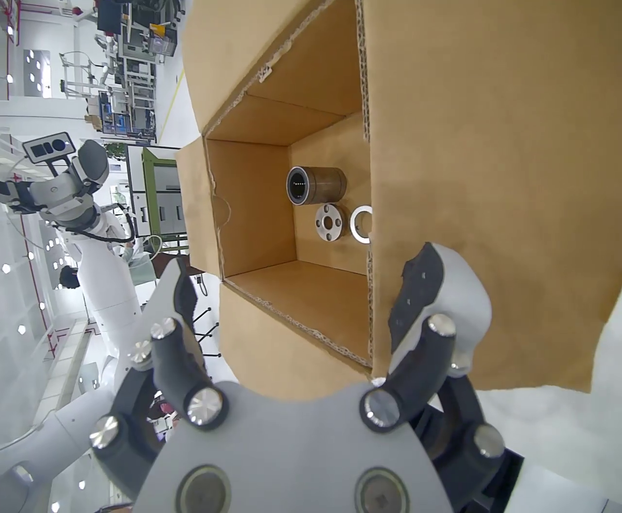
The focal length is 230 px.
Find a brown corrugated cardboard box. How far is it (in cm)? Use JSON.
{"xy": [489, 114], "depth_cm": 10.5}
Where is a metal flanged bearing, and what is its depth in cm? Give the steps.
Location: (329, 216)
Edges: (325, 240), (333, 205)
Span in pixels = √((333 − 325)² + (240 − 205)²) = 36 px
True span ≈ 5.5 cm
Depth = focal length × true span ÷ span in pixels = 230 × 5.5 ÷ 36 = 35.1 cm
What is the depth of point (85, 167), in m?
0.31
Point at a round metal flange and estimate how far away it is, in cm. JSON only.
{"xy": [357, 235], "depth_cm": 31.7}
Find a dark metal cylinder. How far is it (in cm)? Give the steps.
Location: (309, 186)
Edges: (286, 185), (346, 185)
Span in pixels = 346 − 286 = 60 px
True span ≈ 8.4 cm
Depth = focal length × true span ÷ span in pixels = 230 × 8.4 ÷ 60 = 32.2 cm
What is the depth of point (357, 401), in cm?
5.6
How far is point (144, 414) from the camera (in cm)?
6.9
